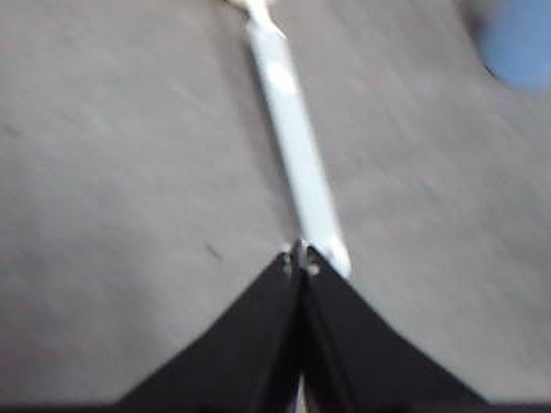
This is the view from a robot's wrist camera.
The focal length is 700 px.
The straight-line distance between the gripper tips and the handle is 31.2 cm.
